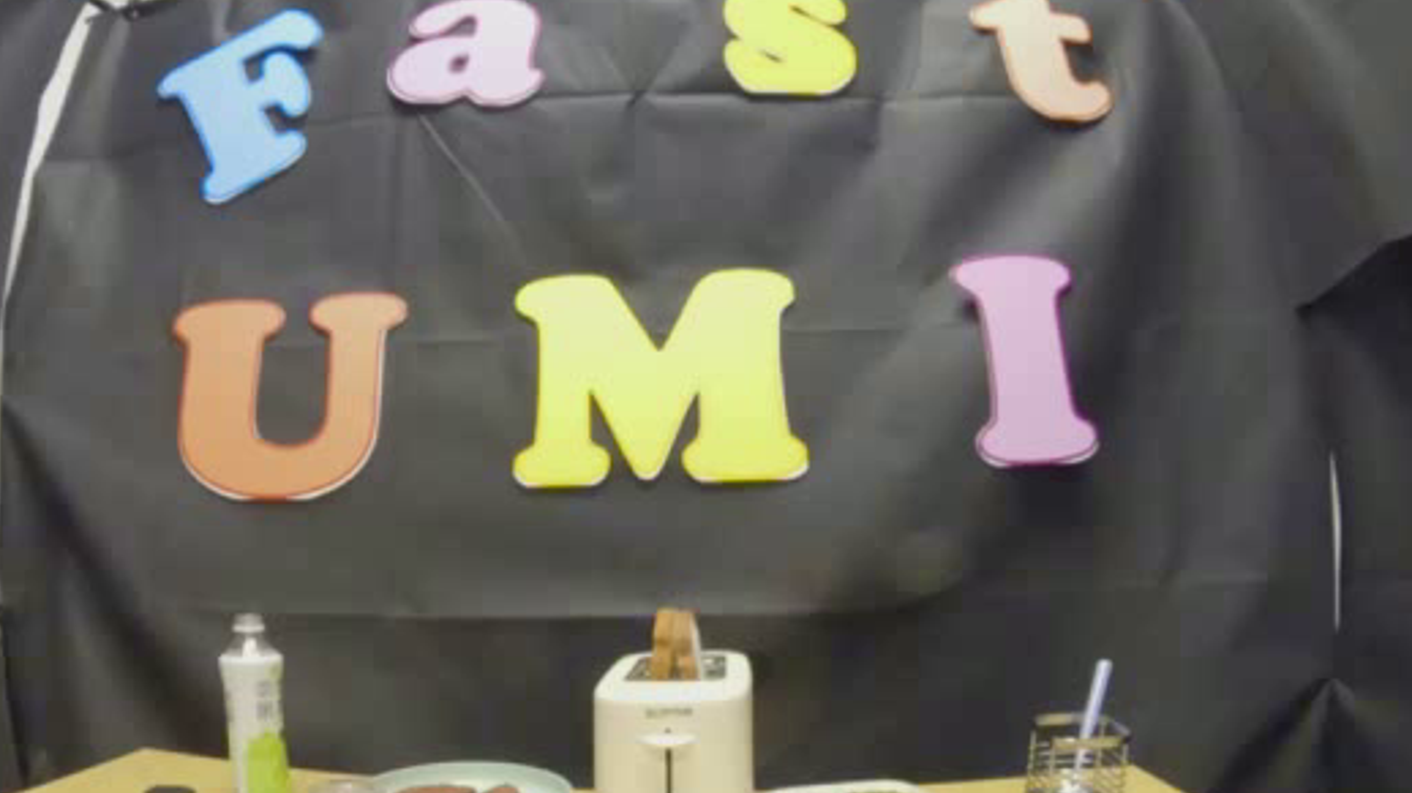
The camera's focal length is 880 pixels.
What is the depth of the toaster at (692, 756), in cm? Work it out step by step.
Physical span ≈ 11.8 cm
Opposite edges: (595, 758), (750, 755)
Span in pixels = √((750 - 595)² + (758 - 755)²) = 155 px
Depth = focal length × physical span / span in pixels = 880 × 11.8 / 155 = 67.0 cm
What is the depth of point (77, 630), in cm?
95.7
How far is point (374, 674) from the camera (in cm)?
97.5
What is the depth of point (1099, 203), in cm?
91.7
